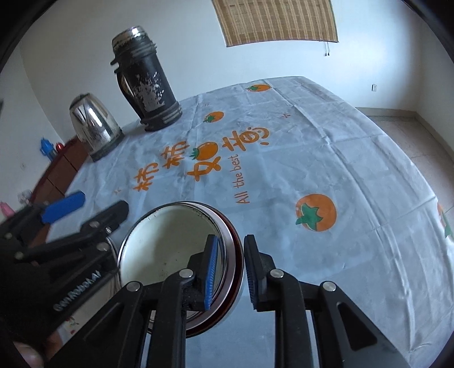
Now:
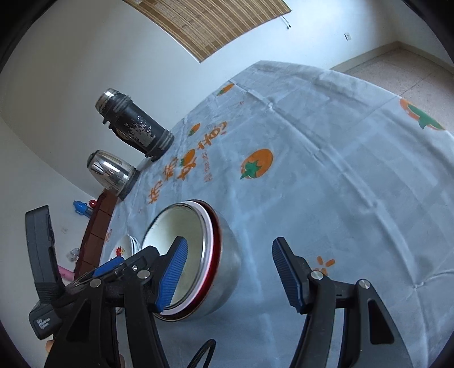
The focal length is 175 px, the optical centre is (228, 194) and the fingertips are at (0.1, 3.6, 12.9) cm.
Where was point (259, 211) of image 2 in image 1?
[319, 276]
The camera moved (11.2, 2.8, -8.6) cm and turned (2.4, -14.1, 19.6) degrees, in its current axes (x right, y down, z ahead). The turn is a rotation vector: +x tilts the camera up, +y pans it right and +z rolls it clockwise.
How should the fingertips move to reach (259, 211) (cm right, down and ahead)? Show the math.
Match in image 1: (319, 276)
Lens distortion: too large to triangulate
Depth ≈ 19.8 cm
Right of the camera = (x - centre x) * depth / focal length = (259 - 228) * 19.8 / 175 = 3.5 cm
Down from the camera = (y - centre y) * depth / focal length = (211 - 194) * 19.8 / 175 = 1.9 cm
From the fingertips = (right, down, depth) - fingertips = (3.5, 1.9, 19.8) - (0.1, 3.6, 12.9) = (3.4, -1.7, 6.9) cm
Would the fingertips close on that exact spot? no
